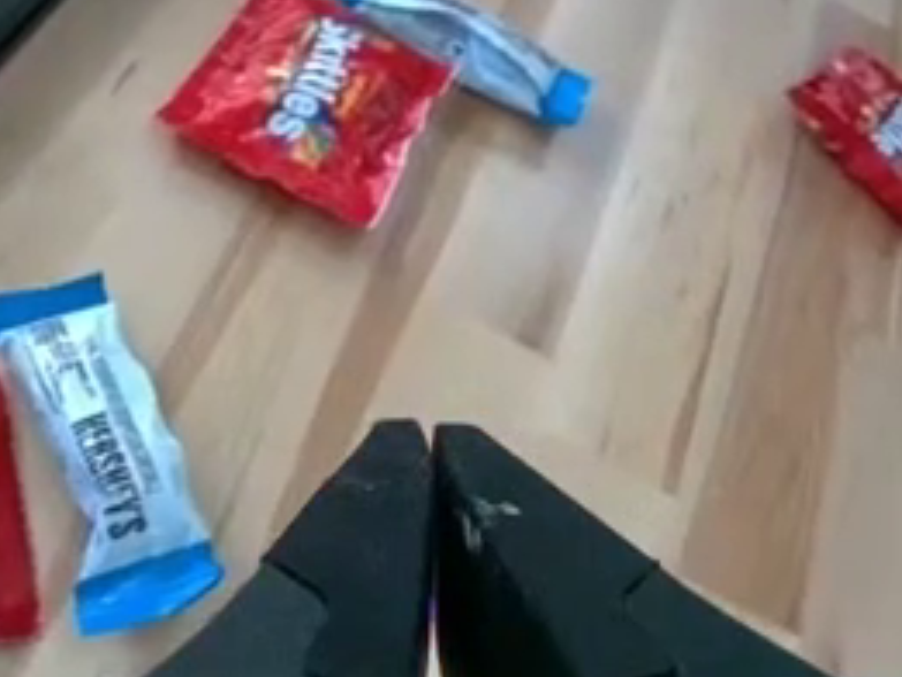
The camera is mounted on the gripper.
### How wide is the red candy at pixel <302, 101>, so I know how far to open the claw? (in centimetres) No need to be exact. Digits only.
7

